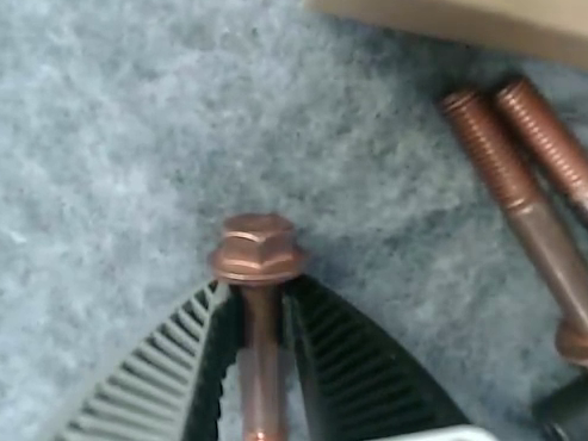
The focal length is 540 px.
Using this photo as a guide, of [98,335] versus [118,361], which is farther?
[98,335]

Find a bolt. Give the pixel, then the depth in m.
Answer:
[259, 253], 0.112 m

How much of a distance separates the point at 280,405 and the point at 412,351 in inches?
1.39

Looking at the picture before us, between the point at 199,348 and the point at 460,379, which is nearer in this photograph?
the point at 199,348

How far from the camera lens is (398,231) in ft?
0.425

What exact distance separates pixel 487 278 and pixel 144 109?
0.298 ft

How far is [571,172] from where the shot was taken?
12.0 centimetres

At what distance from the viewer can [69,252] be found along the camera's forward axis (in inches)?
5.02

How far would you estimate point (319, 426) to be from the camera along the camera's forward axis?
8.8 cm

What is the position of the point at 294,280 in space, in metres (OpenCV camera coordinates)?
(0.000, 0.013, 0.119)

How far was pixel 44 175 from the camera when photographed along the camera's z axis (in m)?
0.124

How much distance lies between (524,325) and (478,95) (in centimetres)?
5.9

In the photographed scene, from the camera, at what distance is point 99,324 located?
5.13 inches

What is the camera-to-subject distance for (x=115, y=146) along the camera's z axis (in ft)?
0.406

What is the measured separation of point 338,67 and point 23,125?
0.236ft

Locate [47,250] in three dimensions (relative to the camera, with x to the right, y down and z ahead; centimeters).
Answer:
(-5.8, 0.7, 12.7)

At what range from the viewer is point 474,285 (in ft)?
0.434
